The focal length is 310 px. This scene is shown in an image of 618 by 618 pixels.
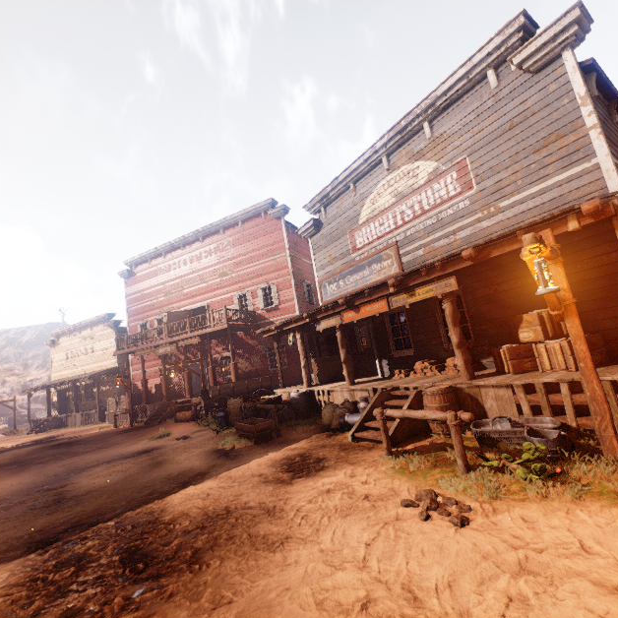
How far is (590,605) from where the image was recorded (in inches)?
90.3

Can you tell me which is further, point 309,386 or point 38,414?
point 38,414

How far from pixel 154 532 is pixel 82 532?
4.87 ft

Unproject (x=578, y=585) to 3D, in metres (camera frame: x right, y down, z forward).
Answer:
(2.09, 2.14, 2.47)

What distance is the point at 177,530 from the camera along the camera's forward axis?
14.9ft

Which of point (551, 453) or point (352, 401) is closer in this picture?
point (551, 453)

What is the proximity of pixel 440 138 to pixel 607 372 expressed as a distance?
7292 millimetres

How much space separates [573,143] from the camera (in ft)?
22.1

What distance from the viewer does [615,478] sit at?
393 centimetres

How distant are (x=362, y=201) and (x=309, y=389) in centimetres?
734

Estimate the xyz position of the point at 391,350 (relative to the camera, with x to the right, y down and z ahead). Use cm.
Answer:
(288, 145, 1103)

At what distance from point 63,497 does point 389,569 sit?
25.1 feet

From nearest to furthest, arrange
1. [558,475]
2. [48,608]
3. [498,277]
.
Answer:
[48,608], [558,475], [498,277]

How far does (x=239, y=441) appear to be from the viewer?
9.39 metres

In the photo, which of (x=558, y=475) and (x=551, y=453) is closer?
(x=558, y=475)

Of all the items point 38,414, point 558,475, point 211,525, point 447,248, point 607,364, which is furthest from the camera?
point 38,414

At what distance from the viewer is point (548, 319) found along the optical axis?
6336 mm

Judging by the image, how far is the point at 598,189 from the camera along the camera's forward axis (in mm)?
6425

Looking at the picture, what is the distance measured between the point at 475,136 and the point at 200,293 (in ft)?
64.8

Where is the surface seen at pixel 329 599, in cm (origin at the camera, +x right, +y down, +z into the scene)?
(18, 252, 275)

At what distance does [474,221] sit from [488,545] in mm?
7625

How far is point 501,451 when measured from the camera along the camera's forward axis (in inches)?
188

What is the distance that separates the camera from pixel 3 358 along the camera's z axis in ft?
215
